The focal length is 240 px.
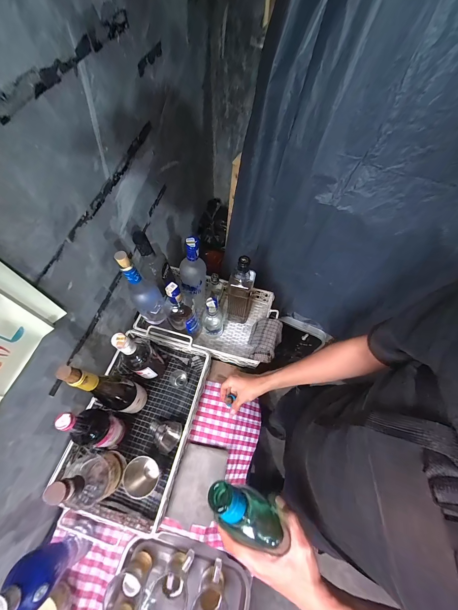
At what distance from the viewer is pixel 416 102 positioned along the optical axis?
15.78 inches

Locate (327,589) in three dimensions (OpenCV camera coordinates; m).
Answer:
(0.129, 0.373, 0.313)

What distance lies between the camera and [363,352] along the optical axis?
0.46 m

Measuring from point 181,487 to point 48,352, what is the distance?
0.44m

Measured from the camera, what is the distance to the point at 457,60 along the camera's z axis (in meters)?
0.36

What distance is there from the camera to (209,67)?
784 millimetres

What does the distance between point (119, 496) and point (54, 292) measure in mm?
499

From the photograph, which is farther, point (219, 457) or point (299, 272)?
point (299, 272)

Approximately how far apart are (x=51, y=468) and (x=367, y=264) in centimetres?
90.9

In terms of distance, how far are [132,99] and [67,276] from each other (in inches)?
15.33

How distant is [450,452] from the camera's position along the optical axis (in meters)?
0.20

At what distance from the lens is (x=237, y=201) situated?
68.6 centimetres

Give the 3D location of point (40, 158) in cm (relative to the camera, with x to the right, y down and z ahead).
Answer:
(-26.8, -20.9, 34.1)

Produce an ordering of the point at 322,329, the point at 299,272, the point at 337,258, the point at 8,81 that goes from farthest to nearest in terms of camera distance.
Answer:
the point at 322,329, the point at 299,272, the point at 337,258, the point at 8,81

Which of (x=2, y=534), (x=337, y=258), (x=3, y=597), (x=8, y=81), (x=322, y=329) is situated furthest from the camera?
(x=322, y=329)

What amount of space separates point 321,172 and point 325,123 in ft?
0.29

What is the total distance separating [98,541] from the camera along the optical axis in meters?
0.56

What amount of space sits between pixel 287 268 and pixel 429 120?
0.46 meters

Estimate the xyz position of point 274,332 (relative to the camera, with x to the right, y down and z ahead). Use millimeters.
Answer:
(129, 79, 688)

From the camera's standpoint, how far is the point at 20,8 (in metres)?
0.28

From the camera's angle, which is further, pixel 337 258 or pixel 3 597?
pixel 337 258

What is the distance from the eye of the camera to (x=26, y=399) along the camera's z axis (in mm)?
426

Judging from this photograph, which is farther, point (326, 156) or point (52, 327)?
point (326, 156)
